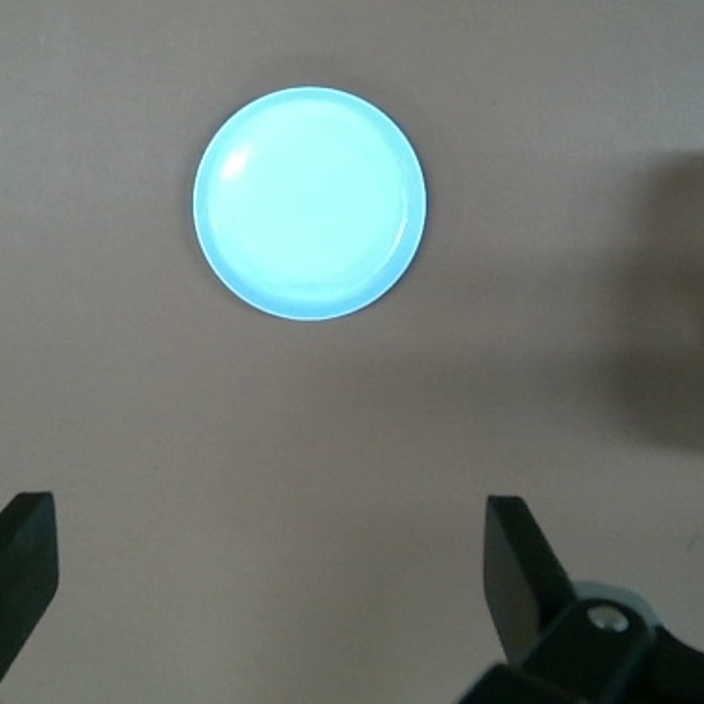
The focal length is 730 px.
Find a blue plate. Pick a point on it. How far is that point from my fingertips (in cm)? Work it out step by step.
Where the fingertips would meet: pixel (270, 536), depth ≈ 16.4 cm
Blue plate: pixel (306, 188), depth ≈ 59.4 cm
Forward = object depth - fingertip depth = 59.4 - 16.4 = 43.0 cm
Right of the fingertips ≈ 0.3 cm
Down from the fingertips ≈ -12.2 cm
Straight-line distance = √(forward² + right² + down²) = √(43.0² + 0.3² + (-12.2)²) = 44.7 cm
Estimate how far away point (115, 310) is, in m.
0.607
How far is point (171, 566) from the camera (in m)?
0.627
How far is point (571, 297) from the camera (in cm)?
61.6
